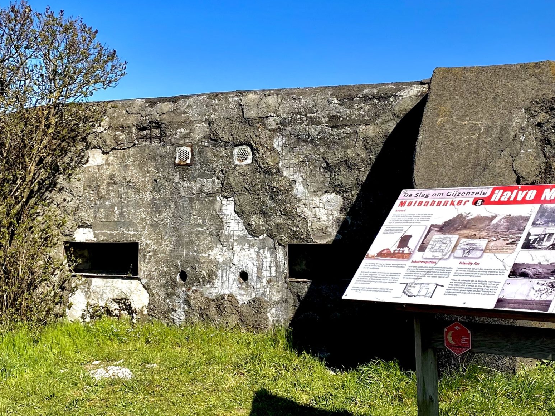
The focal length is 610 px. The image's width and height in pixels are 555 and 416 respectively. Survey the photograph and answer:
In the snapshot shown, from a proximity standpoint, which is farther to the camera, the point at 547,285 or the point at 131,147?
the point at 131,147

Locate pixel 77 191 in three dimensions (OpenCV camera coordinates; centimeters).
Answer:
(-220, -18, 650)

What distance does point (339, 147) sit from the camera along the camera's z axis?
5.71 metres

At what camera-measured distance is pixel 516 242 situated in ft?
10.3

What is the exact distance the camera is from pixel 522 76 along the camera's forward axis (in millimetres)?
5030

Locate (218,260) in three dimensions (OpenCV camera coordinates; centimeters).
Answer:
(-60, 53, 601)

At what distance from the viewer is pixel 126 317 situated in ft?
20.6

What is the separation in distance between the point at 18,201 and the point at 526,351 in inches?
201

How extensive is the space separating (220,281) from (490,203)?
317 cm

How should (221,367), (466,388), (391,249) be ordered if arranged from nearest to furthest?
1. (391,249)
2. (466,388)
3. (221,367)

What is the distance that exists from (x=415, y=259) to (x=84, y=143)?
438 centimetres

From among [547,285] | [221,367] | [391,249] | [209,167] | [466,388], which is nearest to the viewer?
[547,285]

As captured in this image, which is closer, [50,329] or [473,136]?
[473,136]

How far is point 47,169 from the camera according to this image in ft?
20.9

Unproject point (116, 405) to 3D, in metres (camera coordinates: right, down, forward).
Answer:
(-1.20, 1.48, 4.42)

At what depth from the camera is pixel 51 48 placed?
641cm

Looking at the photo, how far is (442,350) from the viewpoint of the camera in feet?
15.5

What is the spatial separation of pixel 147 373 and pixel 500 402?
273 cm

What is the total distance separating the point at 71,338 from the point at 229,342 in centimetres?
162

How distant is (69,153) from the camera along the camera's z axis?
6499 millimetres

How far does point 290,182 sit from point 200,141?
106 centimetres

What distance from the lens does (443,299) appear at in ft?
9.98

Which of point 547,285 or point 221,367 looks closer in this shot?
point 547,285
